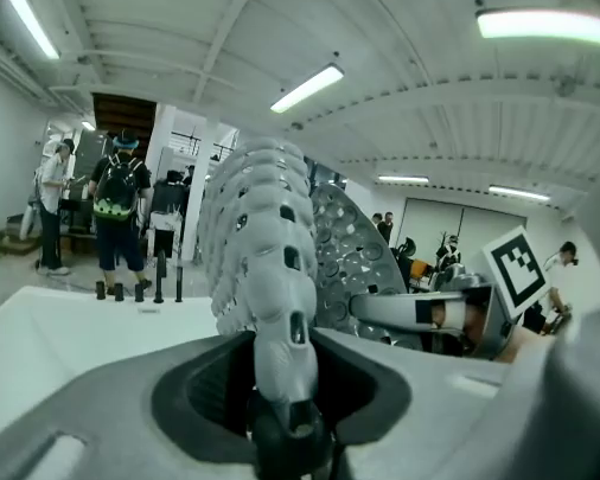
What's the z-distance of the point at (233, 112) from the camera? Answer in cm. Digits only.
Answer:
272.3
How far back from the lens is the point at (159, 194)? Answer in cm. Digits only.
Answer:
252.2
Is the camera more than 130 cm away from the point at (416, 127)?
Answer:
Yes
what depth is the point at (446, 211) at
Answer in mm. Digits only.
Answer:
4007
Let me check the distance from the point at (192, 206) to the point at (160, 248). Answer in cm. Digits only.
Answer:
89.5
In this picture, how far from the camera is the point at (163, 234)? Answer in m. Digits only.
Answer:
2.154
